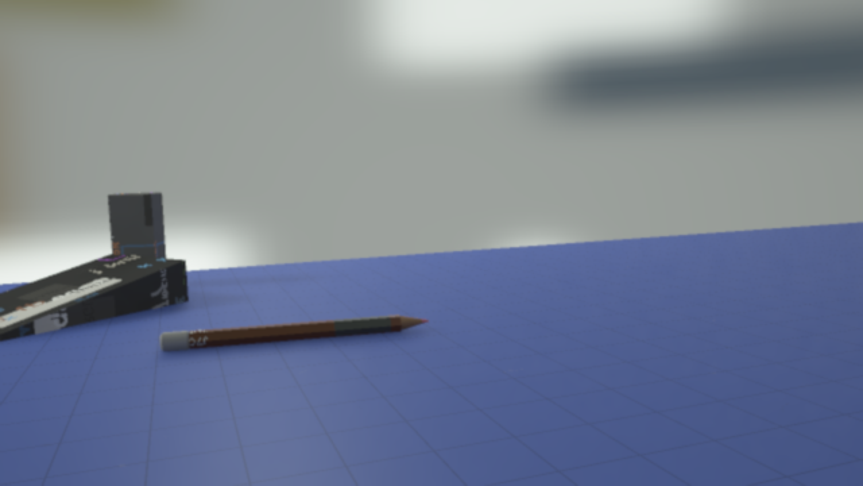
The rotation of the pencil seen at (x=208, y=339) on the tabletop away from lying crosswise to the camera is 14°.
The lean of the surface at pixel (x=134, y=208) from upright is 0°.
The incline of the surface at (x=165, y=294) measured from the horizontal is 90°.
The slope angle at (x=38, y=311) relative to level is 11°.
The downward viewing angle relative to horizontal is 6°.
